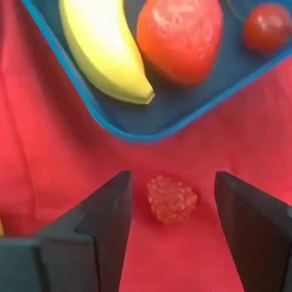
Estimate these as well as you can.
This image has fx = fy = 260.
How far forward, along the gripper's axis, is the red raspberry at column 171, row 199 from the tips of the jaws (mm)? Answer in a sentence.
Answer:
The remaining forward travel before the fingers are even with the red raspberry at column 171, row 199 is 26mm.
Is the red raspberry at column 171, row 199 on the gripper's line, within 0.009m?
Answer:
no
